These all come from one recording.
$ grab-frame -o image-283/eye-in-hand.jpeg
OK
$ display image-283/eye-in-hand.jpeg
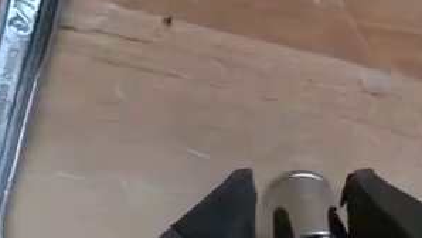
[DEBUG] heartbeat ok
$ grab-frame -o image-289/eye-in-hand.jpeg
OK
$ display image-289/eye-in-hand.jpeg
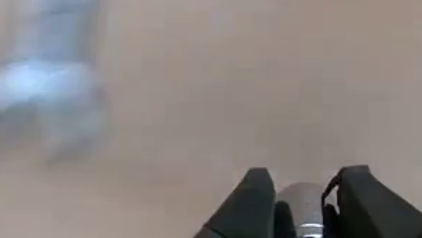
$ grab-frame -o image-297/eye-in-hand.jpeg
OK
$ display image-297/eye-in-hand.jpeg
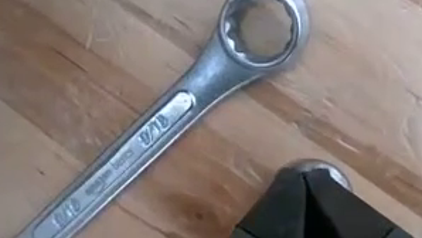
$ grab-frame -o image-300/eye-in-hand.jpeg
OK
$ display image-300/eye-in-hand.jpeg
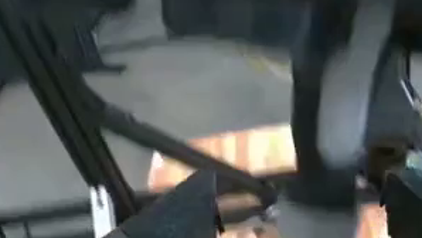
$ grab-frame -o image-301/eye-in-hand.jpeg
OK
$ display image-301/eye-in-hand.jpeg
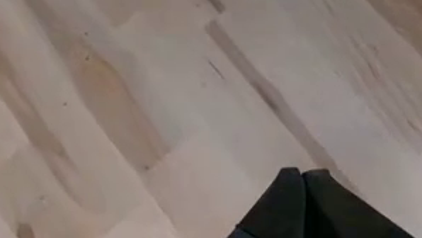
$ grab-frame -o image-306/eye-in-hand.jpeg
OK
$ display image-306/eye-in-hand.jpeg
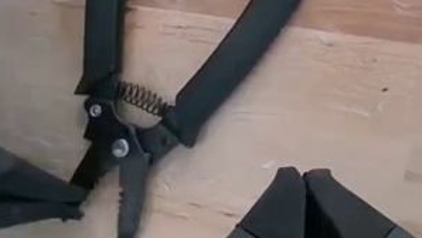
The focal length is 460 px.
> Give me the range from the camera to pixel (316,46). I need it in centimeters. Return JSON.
{"result_cm": 20.4}
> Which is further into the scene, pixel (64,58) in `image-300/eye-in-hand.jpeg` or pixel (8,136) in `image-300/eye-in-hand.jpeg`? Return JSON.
{"result": "pixel (8,136) in `image-300/eye-in-hand.jpeg`"}
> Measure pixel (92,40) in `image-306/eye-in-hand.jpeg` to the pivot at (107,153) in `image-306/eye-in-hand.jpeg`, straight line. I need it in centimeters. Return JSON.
{"result_cm": 5.5}
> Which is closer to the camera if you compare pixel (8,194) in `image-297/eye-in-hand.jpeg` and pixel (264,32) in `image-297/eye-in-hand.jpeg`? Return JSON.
{"result": "pixel (264,32) in `image-297/eye-in-hand.jpeg`"}
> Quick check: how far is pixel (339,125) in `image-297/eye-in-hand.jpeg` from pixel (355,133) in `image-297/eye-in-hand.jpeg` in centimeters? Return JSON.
{"result_cm": 0.5}
